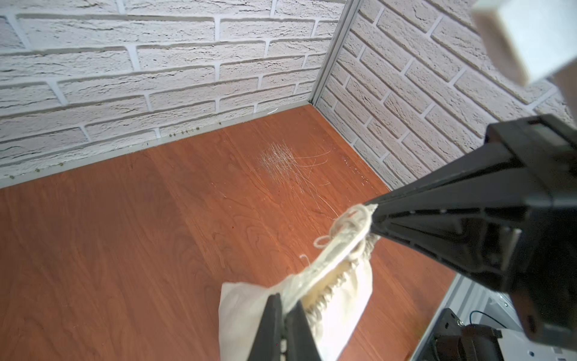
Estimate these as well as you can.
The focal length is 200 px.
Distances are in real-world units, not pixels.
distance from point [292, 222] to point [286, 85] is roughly 459 millimetres
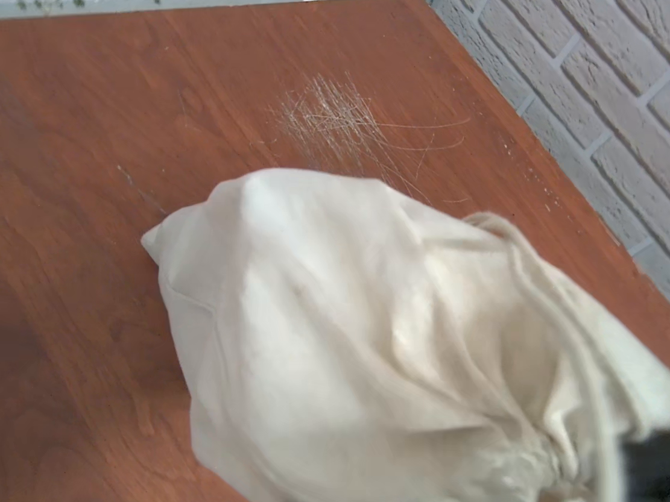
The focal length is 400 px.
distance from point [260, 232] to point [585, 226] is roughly 494 millimetres
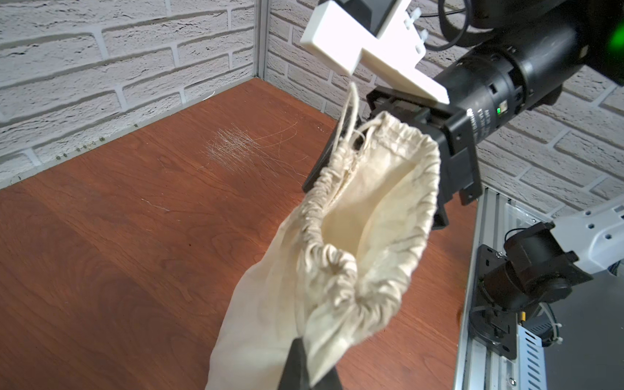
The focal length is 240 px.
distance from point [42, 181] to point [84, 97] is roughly 154 millimetres
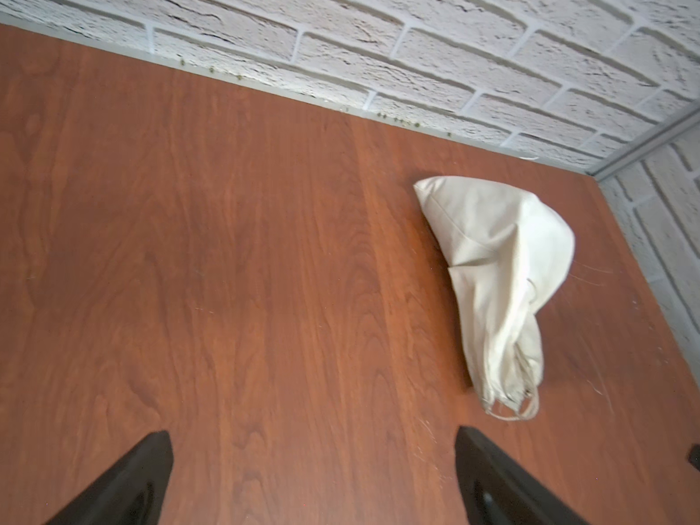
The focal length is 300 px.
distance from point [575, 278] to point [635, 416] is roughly 192 millimetres
